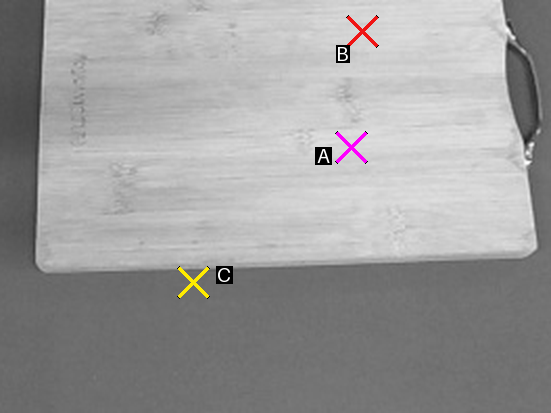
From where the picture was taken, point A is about 0.558 metres away.
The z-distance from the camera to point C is 0.536 metres.
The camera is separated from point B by 0.585 metres.
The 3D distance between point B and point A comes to 0.089 metres.
